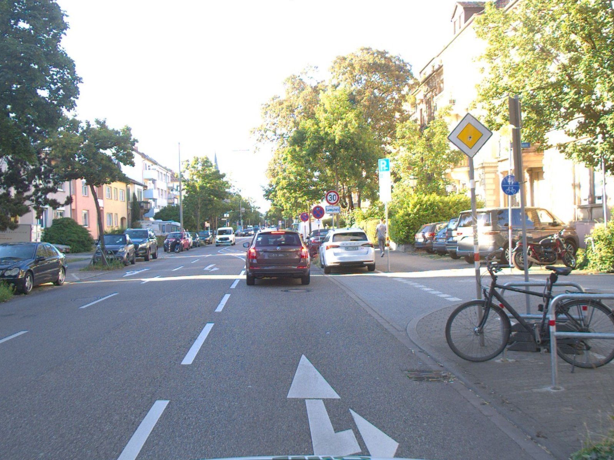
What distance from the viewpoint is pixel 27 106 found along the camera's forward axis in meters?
17.0

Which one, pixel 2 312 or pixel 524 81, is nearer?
pixel 2 312

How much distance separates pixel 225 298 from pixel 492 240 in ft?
36.6

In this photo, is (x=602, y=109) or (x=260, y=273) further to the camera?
(x=602, y=109)

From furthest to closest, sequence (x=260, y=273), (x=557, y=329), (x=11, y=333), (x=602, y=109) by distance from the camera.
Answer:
(x=602, y=109), (x=260, y=273), (x=11, y=333), (x=557, y=329)

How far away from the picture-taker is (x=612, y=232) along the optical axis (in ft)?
61.2

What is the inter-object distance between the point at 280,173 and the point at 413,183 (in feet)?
42.4

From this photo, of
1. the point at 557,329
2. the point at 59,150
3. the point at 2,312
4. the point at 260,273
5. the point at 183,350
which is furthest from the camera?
the point at 59,150

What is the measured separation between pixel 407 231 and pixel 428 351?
2510 cm

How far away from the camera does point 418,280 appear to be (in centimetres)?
1723

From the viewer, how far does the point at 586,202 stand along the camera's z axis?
26.3 m

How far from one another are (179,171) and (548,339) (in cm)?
4964

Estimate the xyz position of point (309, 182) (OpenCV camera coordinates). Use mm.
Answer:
(131, -3006, 41039)

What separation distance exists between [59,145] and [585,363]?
23.5m

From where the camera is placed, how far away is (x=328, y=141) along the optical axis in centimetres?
2465

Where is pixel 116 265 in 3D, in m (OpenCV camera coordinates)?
(-8.92, 1.58, 28.80)

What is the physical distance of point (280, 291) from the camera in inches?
584

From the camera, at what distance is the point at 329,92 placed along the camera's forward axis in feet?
88.0

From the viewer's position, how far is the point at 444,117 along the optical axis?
42124 mm

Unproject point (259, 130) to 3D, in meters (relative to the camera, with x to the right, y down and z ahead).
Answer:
(-3.93, -7.87, 51.15)

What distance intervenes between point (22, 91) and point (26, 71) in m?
0.50

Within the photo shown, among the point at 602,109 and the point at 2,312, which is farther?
the point at 602,109

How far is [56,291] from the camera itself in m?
18.0
